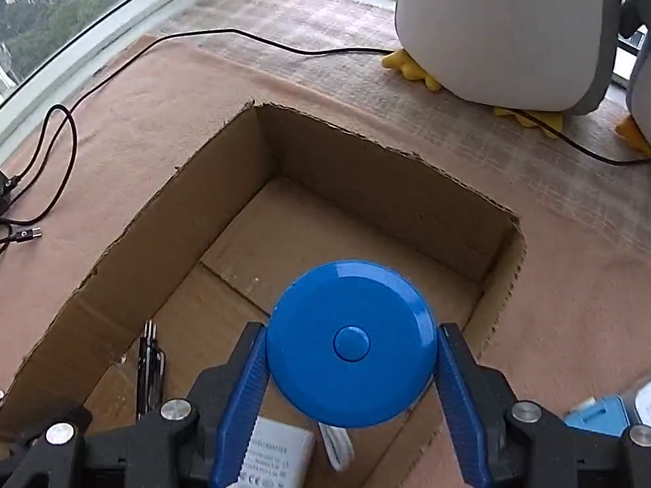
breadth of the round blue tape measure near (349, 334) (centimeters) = 4.7
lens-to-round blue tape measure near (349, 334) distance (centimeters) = 10.8
